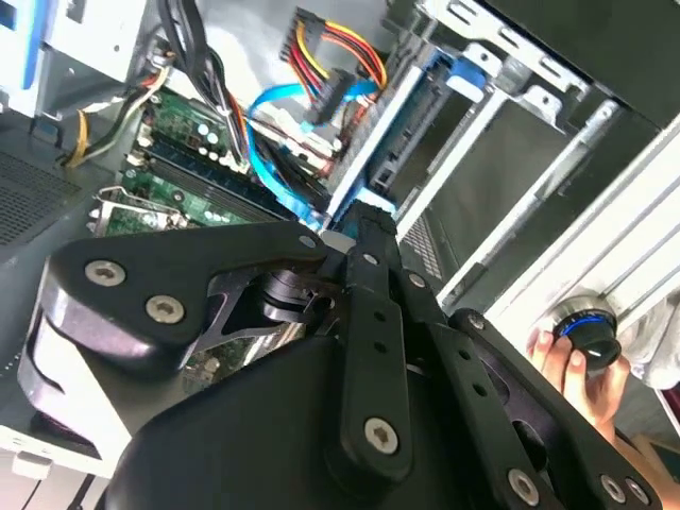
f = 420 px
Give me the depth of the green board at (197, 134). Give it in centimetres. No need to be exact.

34

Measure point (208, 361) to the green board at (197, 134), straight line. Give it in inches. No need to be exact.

9

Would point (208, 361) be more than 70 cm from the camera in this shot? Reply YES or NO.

NO

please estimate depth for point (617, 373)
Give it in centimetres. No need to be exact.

44

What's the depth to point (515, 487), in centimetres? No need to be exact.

7

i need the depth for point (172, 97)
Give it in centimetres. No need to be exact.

33

